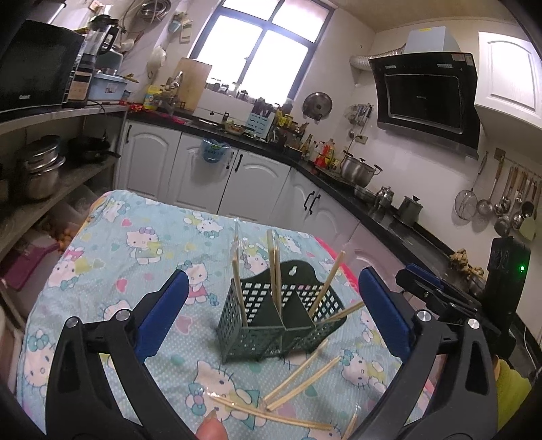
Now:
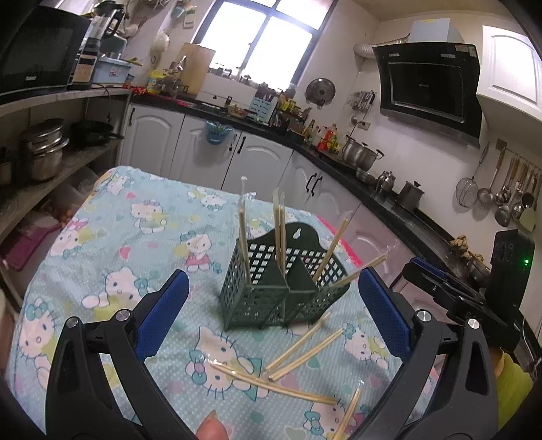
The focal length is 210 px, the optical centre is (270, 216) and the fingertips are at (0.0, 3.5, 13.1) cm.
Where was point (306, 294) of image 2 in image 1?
[302, 330]
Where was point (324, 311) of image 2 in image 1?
[321, 341]
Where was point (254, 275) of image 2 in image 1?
[250, 310]
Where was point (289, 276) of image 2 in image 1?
[285, 310]
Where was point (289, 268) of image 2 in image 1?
[285, 302]
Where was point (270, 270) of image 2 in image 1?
[266, 306]
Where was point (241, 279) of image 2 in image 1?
[237, 321]
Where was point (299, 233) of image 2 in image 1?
[295, 270]
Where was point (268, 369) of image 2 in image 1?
[265, 400]
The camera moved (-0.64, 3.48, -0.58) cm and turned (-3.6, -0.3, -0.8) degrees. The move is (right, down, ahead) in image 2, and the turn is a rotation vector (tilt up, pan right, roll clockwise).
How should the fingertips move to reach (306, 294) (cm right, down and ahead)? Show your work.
Match in image 1: (302, 330)
Lens distortion: too large to triangulate
Depth ≈ 27.7 cm
Right of the camera ≈ 5.1 cm
Down from the camera ≈ 11.0 cm
From the fingertips = (right, down, depth) - fingertips = (5.1, 11.0, 27.7) - (0.0, 3.5, 13.1) = (5.1, 7.5, 14.6) cm
Between the fingers? no
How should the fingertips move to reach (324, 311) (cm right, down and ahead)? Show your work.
Match in image 1: (321, 341)
Lens distortion: too large to triangulate
Depth ≈ 32.7 cm
Right of the camera ≈ 9.3 cm
Down from the camera ≈ 16.5 cm
From the fingertips = (right, down, depth) - fingertips = (9.3, 16.5, 32.7) - (0.0, 3.5, 13.1) = (9.3, 13.0, 19.6) cm
Between the fingers? no
